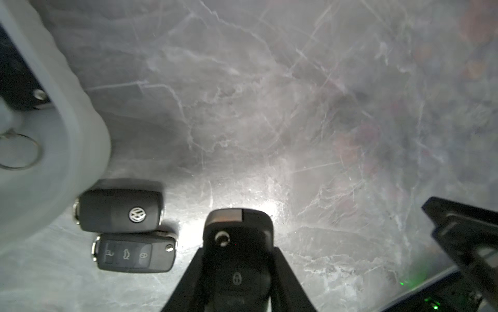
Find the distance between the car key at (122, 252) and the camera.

15cm

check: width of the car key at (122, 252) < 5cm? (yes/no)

yes

